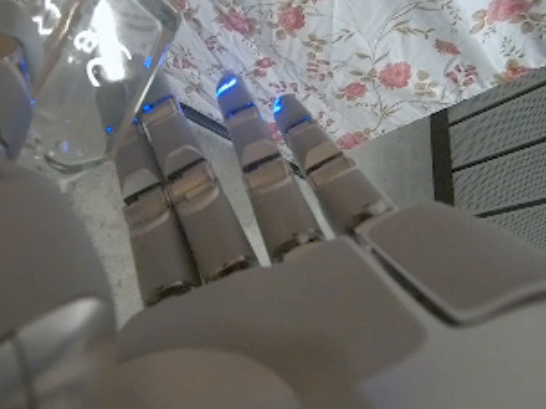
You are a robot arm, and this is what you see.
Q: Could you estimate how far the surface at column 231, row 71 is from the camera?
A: Looks like 0.82 m.
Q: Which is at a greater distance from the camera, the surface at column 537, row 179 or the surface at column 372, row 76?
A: Farther: the surface at column 537, row 179
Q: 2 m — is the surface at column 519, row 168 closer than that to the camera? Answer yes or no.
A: yes
